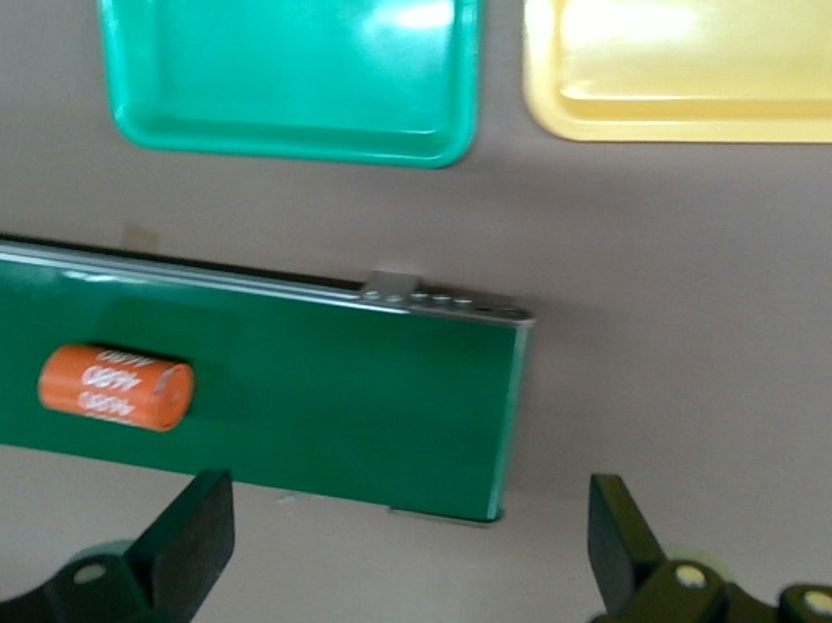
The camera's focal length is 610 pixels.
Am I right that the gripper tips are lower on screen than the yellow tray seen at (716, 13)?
yes
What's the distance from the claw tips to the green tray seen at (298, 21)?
~34.9 centimeters
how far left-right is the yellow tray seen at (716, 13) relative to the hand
17.8 centimeters to the right
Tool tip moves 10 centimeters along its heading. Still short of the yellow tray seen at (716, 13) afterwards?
yes
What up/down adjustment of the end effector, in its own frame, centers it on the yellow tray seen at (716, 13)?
19.4 centimeters up
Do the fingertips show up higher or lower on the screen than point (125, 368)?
lower
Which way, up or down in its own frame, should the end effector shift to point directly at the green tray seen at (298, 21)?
up
